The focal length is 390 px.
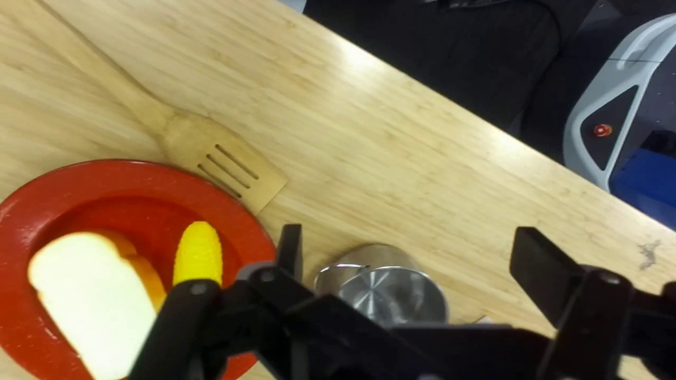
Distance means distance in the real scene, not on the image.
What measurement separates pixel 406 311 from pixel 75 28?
34.3 centimetres

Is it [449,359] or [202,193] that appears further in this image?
[202,193]

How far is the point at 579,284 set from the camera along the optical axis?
0.115 m

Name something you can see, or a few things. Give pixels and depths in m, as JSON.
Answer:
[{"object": "red plate", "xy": [126, 176], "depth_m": 0.312}]

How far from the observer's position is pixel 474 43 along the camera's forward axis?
116.9 cm

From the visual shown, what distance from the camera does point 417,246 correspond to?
39.7cm

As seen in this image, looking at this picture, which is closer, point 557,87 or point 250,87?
point 250,87

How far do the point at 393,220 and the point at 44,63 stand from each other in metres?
0.315

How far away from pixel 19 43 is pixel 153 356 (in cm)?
31.3

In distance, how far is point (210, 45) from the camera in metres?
0.304

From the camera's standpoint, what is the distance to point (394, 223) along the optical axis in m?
0.384

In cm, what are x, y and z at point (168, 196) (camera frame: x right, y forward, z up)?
(-14.2, 32.5, -0.3)

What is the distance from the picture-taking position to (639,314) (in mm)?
111

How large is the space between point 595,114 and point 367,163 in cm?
93.4

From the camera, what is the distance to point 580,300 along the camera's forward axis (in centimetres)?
9.7

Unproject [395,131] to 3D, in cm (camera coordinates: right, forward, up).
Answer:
(5.2, 35.1, 5.5)

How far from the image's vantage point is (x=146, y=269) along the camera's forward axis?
1.070ft

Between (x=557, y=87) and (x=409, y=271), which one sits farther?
(x=557, y=87)
